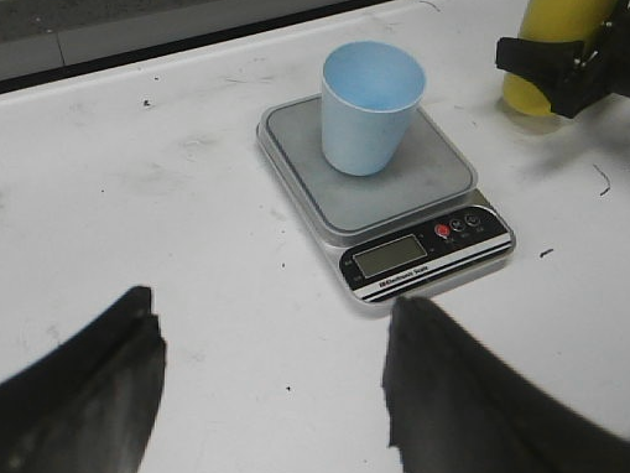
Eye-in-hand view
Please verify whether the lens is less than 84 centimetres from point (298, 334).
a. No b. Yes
b. Yes
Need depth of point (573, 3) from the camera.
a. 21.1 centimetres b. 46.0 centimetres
b. 46.0 centimetres
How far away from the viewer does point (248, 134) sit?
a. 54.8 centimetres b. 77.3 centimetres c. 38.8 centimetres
a. 54.8 centimetres
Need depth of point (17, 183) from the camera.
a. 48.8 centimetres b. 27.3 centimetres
a. 48.8 centimetres
